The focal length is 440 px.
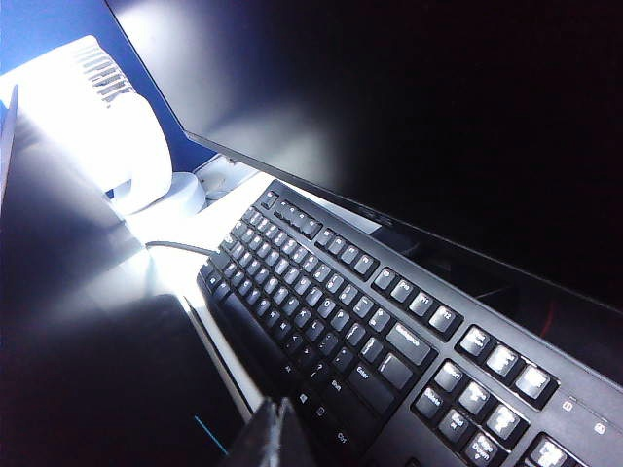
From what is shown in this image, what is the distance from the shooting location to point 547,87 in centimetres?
13.0

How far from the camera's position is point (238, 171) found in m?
0.779

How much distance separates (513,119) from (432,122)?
3.6 cm

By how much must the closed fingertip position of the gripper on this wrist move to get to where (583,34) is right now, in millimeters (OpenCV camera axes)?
(77, -88, 17)

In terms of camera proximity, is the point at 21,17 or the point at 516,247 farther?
the point at 21,17

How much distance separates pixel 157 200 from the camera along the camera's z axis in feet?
2.250

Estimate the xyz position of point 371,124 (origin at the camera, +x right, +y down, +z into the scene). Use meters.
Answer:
(0.026, -0.051, 0.210)

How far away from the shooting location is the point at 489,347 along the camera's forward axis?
264 mm

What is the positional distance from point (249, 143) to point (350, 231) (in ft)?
0.373

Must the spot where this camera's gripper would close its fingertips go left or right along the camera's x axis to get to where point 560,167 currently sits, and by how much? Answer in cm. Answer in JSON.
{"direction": "right", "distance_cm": 8.8}

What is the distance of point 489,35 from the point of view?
134 millimetres

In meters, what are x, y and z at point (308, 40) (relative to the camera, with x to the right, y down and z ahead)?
(-0.004, -0.088, 0.205)

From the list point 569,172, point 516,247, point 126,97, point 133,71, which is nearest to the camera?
point 569,172

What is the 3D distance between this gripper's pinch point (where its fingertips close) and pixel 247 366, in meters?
0.284

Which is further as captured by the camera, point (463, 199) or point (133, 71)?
point (133, 71)

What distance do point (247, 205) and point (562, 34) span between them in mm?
509

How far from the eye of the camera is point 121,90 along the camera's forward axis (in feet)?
1.889

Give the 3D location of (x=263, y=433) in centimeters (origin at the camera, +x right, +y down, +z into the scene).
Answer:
(-1.0, 3.8, 8.4)

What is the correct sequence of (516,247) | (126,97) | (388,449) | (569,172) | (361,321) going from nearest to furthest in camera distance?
1. (569,172)
2. (516,247)
3. (388,449)
4. (361,321)
5. (126,97)

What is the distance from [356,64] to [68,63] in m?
0.508

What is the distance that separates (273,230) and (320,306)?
12.3 centimetres

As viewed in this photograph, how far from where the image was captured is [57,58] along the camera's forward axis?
55.8 cm

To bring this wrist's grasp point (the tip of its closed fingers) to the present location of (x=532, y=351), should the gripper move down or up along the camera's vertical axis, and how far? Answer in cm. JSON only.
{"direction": "down", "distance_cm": 3.0}

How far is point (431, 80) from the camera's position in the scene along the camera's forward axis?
0.163 metres

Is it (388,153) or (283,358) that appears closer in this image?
(388,153)

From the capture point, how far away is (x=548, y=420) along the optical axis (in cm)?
22.8

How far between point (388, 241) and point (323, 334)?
0.095 m
